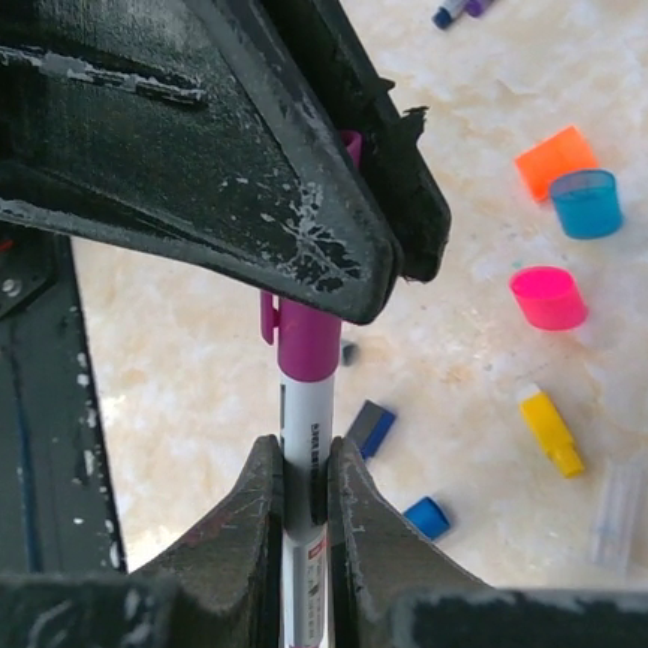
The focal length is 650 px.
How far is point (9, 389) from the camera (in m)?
0.458
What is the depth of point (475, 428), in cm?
28.5
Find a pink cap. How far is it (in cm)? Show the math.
Pixel: (549, 298)
Edges: (523, 311), (576, 284)
Apparent size = √((576 - 523)² + (311 - 284)²) = 59 px
Real size ≈ 2.5 cm
Distance = focal length · real size / apparent size = 650 · 2.5 / 59 = 27.5 cm
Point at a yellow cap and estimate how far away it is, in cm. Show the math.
Pixel: (551, 433)
Edges: (527, 392), (576, 476)
Apparent size = √((576 - 527)² + (476 - 392)²) = 97 px
Real size ≈ 3.8 cm
Distance = focal length · real size / apparent size = 650 · 3.8 / 97 = 25.5 cm
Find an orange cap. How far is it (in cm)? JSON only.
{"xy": [557, 160], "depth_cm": 29.8}
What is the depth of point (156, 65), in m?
0.082
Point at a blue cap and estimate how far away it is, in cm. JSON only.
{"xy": [588, 204], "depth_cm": 27.1}
